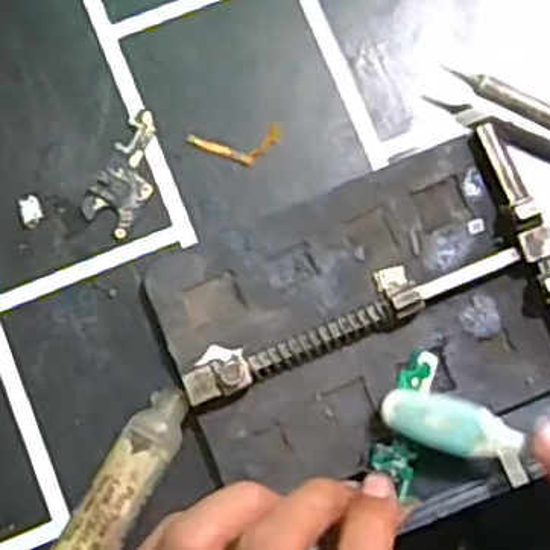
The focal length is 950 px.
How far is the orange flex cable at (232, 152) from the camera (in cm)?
32.5
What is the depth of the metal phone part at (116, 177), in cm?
32.3
